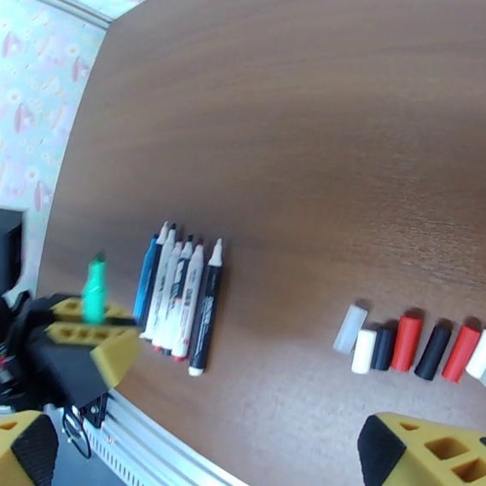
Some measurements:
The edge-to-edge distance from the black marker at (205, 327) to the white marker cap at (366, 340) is 15 cm.
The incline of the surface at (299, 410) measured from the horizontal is 0°.
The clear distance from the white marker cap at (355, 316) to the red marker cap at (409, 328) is 3 cm.
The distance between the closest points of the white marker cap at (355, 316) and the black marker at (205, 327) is 13 cm.
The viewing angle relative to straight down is 39°.
